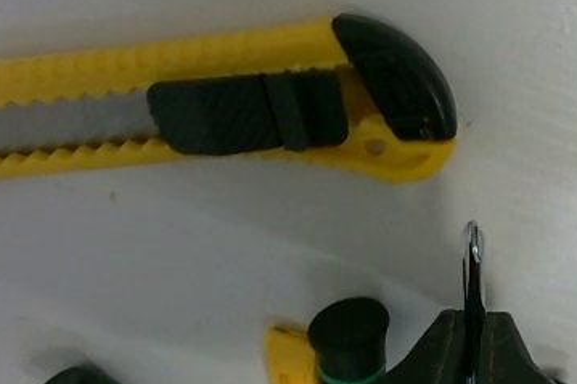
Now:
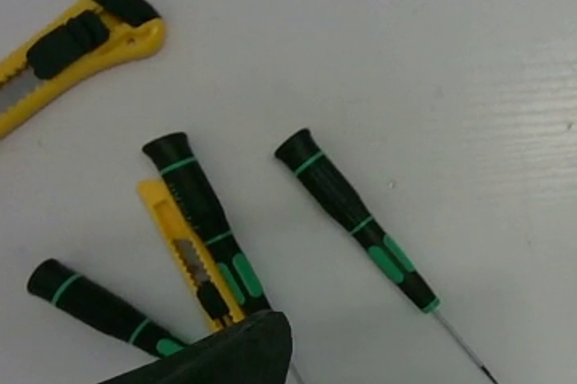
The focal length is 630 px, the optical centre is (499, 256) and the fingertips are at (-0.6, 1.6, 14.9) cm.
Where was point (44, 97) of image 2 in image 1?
[153, 155]
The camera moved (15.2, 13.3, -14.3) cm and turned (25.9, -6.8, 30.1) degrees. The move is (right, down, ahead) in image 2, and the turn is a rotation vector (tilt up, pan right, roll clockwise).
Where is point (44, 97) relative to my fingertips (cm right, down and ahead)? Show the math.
Same point in image 1: (153, 155)
Lens distortion: small
Corrected for the turn = (153, 155) rotated by (-25.9, 6.8, -30.1) degrees = (288, 610)
Shift in y = 610 − 97 = 513 px
Pixels from centre = 610 − 256 = 354 px
Depth = (focal length × move down − pixels from centre × move ahead) ÷ shift = (630 × 13.3 − 354 × (-14.3)) ÷ 513 = (8379 − (-5062.2)) ÷ 513 = 13441.2 ÷ 513 = 26.2 cm
Right of the camera ≈ -19.3 cm
Down from the camera ≈ -6.7 cm
From the fingertips = (right, down, depth) − fingertips = (-19.3, -6.7, 26.2) − (-0.6, 1.6, 14.9) = (-18.7, -8.3, 11.3) cm
Would closing now pinch that exact spot? no
